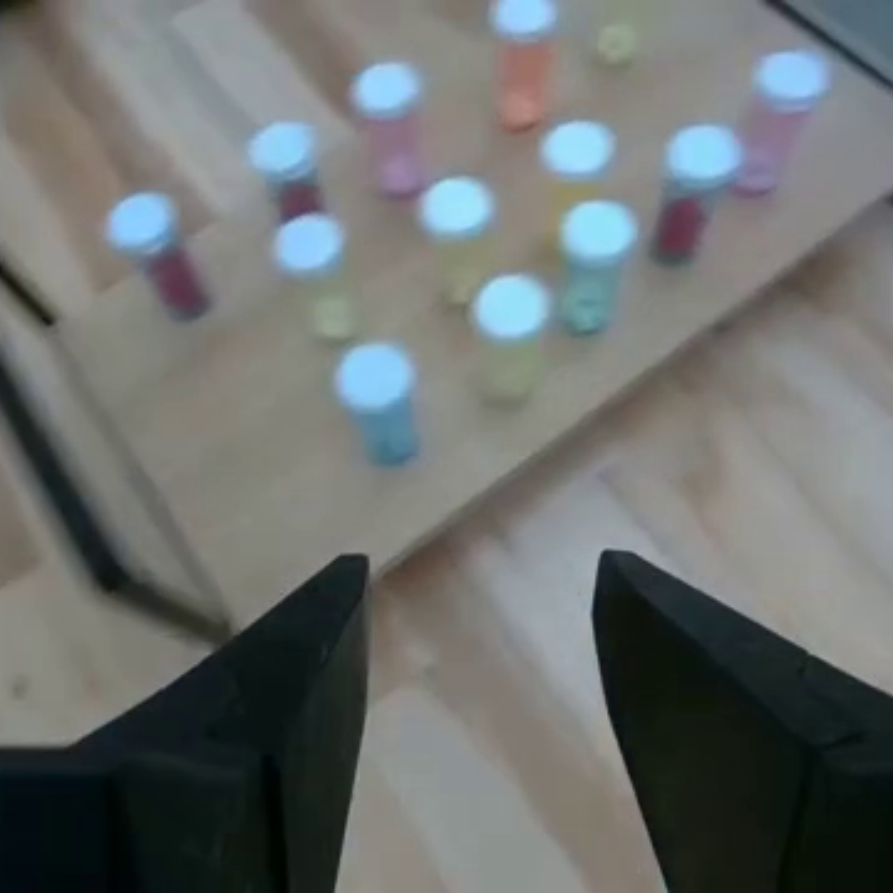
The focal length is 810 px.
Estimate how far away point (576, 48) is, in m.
0.435
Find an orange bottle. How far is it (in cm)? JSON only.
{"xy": [524, 40], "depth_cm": 37.1}
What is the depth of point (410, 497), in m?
0.339
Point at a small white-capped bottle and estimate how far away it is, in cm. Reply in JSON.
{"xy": [512, 298], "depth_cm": 29.8}
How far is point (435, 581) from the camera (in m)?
0.369
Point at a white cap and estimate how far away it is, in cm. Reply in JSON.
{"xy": [385, 90], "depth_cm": 35.2}
